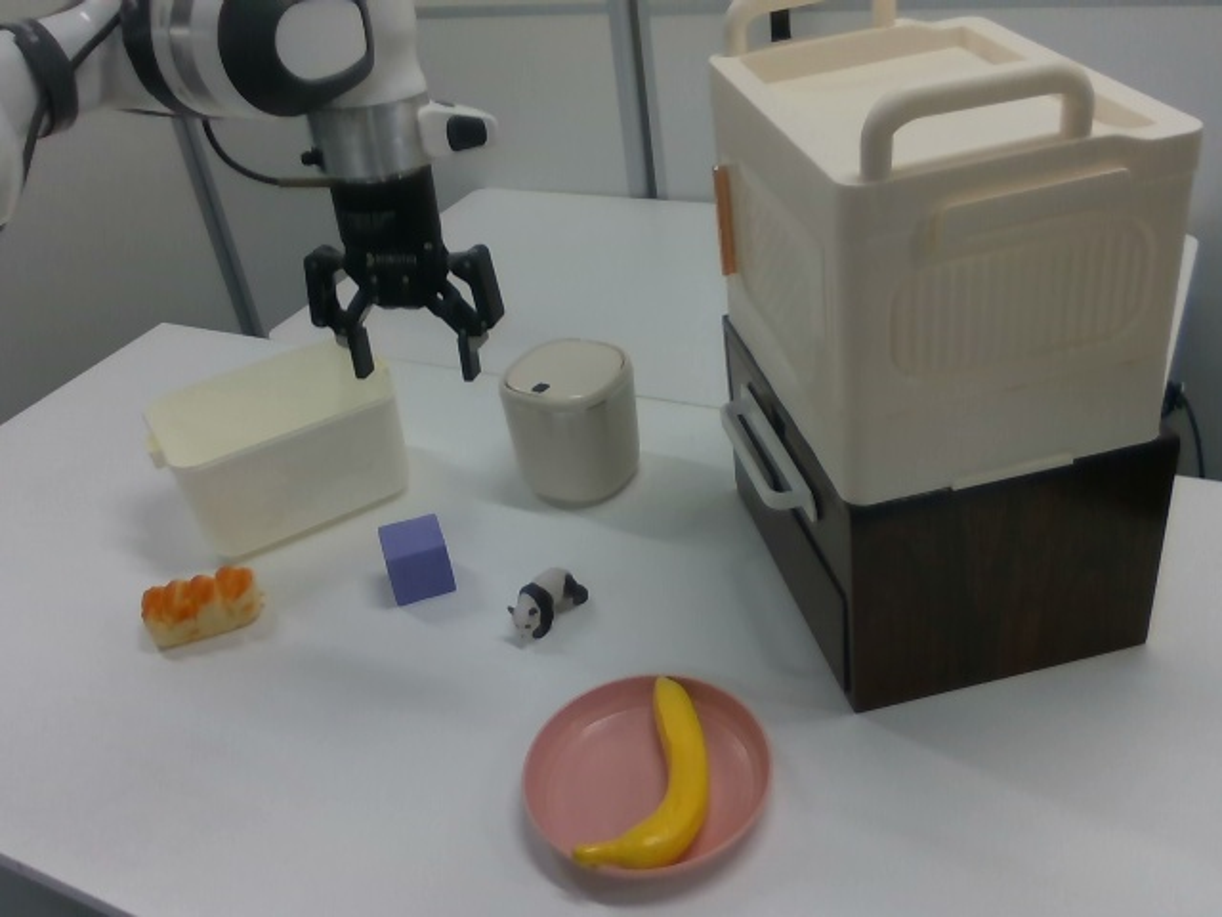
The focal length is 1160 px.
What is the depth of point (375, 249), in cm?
83.7
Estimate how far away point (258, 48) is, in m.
0.688
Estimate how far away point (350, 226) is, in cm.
83.6
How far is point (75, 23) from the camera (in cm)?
71.7
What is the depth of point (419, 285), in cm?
86.4
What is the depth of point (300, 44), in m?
0.702
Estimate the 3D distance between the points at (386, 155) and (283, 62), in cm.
11.7
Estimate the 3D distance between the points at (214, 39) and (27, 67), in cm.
11.2
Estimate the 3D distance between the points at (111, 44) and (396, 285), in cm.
24.8
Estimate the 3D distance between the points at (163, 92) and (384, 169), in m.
0.148
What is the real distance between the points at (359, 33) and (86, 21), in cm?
16.8
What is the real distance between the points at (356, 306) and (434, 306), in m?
0.065
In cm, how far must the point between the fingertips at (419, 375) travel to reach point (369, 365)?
4.4
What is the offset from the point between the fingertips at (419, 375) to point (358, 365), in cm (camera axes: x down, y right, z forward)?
-0.7, -4.8, -0.3
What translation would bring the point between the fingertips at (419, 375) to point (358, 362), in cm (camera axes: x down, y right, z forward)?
-1.0, -4.8, -0.5
